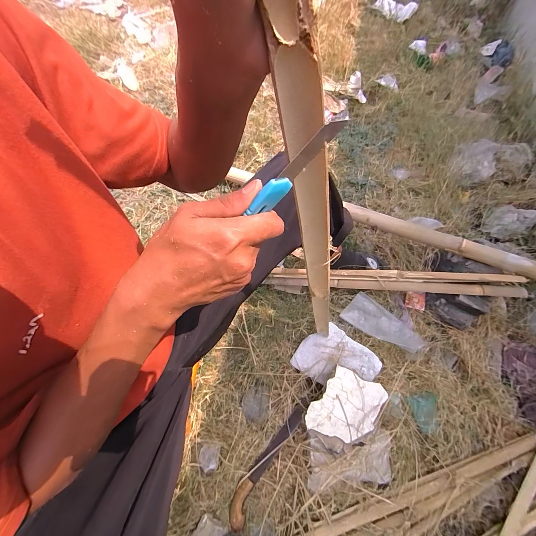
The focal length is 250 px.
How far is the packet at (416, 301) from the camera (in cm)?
75.9
